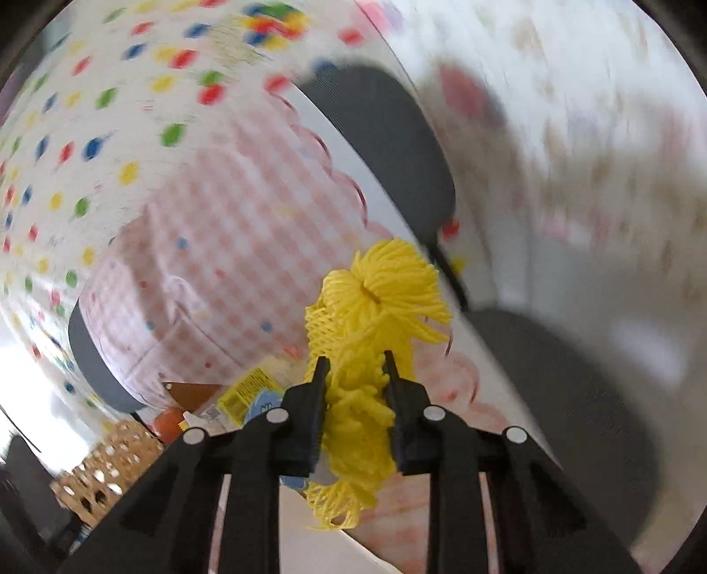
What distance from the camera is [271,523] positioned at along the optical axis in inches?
1.54

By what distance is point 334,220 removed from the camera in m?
0.300

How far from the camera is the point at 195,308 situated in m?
0.326

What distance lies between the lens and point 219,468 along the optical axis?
5.9 centimetres

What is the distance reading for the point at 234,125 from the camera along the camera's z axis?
0.287 meters

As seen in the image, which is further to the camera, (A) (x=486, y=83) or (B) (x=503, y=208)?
(B) (x=503, y=208)

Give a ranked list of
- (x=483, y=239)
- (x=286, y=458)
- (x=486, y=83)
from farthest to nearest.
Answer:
(x=483, y=239) > (x=486, y=83) > (x=286, y=458)

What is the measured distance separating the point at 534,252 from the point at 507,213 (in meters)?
0.100

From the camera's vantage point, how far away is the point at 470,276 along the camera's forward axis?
679mm

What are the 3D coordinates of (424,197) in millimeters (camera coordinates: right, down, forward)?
(80, -100, 288)

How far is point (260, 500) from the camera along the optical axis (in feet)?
0.140

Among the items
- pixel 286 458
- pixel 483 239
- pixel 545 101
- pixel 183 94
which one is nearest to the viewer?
pixel 286 458

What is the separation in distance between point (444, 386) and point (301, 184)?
262mm

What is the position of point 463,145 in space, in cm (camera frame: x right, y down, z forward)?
(22.7, -29.5, 48.0)

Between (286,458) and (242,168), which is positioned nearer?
(286,458)

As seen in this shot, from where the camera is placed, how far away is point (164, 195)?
0.986 ft

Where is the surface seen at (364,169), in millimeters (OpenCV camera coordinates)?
(12, -129, 280)

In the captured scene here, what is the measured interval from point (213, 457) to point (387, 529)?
18.0 cm

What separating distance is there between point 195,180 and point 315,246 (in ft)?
0.621

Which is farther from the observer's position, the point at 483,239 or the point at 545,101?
the point at 483,239

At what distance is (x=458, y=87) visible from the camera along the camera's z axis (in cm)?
36.4

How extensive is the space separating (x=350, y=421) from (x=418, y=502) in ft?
0.495

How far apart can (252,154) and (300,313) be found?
21.0 centimetres
